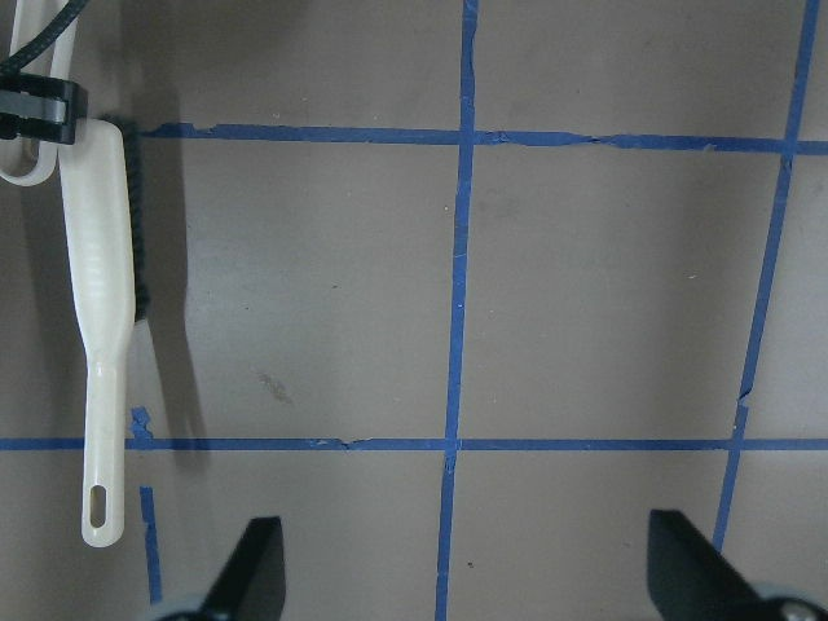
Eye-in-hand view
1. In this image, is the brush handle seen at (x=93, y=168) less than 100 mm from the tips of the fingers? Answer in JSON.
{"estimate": false}
